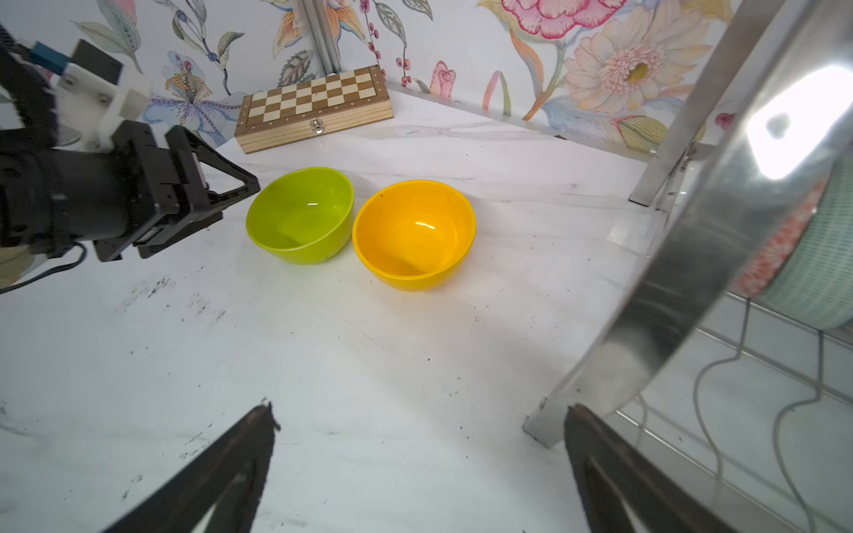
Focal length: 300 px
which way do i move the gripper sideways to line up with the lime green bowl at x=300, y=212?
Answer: Left
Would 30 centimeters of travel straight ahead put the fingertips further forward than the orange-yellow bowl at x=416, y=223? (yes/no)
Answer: Yes
